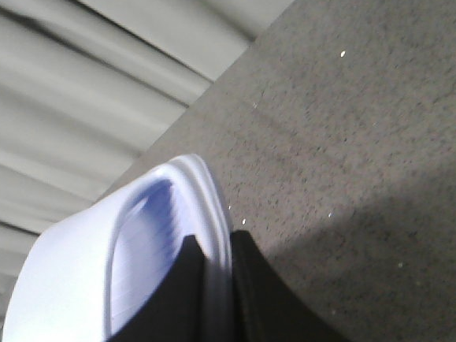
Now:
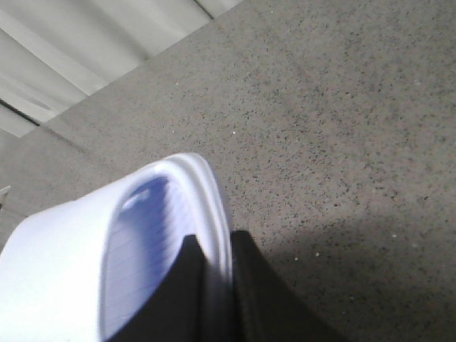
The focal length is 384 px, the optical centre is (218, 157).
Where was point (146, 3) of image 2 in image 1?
[127, 109]
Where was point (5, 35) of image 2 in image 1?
[7, 168]
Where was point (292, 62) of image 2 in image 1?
[263, 132]
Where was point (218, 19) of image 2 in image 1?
[194, 105]
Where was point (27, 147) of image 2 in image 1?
hidden
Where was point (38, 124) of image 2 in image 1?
hidden
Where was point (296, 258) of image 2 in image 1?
hidden
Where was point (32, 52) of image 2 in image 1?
[35, 176]
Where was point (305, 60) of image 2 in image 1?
[274, 127]
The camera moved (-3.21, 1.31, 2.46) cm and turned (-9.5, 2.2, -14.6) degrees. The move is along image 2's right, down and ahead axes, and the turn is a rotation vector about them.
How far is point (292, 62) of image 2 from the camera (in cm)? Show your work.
Same point in image 1: (263, 132)
Lens distortion: small
With the camera's turn undone = (263, 132) rotated by (9.5, -2.2, 14.6) degrees = (262, 78)
Shift in x = 262 - 292 = -30 px
Pixels from centre = 262 - 218 = 44 px
Depth = (focal length × move right - pixels from centre × move ahead) / shift = (384 × (-3.21) - 44 × 2.46) / (-30) = (-1232.64 - 108.24) / (-30) = -1340.88 / (-30) = 44.7 cm
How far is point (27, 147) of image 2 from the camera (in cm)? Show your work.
Same point in image 1: hidden, so can't triangulate
Depth by eye ≈ 97.4 cm
